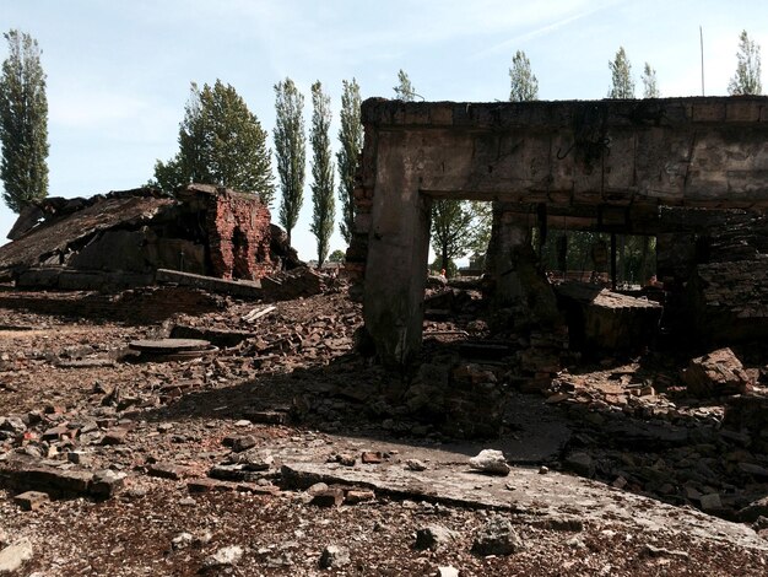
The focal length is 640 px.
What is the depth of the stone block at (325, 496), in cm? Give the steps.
Endpoints: (312, 497), (344, 497)
Actual span ≈ 20.5 cm
Span in the image = 344 - 312 = 32 px
Distance from the camera = focal length * actual span / span in the image = 640 * 20.5 / 32 = 410.0 cm
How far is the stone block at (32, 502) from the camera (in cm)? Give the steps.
Endpoints: (14, 501), (49, 498)
Actual span ≈ 24.8 cm
Span in the image = sqrt((49 - 14)^2 + (501 - 498)^2) = 35 px
Distance from the camera = focal length * actual span / span in the image = 640 * 24.8 / 35 = 453.5 cm
